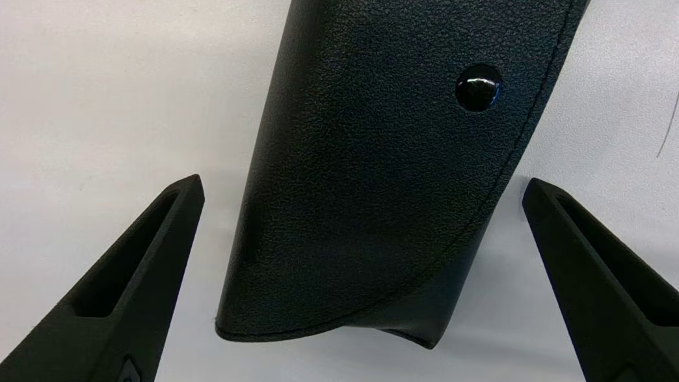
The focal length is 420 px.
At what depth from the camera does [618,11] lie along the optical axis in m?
0.129

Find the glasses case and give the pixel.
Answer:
(374,167)

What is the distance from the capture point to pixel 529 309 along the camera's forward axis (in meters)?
0.149

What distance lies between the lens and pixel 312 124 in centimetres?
10.5

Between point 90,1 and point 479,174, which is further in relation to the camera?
point 90,1

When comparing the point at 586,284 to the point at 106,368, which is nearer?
the point at 106,368

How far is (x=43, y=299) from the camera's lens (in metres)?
0.190

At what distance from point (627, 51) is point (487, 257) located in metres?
0.076

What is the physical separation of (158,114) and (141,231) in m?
0.076

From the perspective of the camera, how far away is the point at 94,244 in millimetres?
178

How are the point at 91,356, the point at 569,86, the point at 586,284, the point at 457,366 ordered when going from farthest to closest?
1. the point at 457,366
2. the point at 569,86
3. the point at 586,284
4. the point at 91,356

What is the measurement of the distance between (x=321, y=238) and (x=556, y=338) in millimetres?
99

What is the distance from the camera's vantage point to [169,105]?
16.0 cm

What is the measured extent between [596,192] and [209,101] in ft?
0.451

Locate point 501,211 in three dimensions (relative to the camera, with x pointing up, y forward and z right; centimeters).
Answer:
(-0.7, 14.4, 5.5)

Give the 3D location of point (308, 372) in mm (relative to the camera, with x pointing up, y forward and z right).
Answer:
(-76, 171, -13)

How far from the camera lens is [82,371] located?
65mm

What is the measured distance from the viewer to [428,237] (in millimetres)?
111
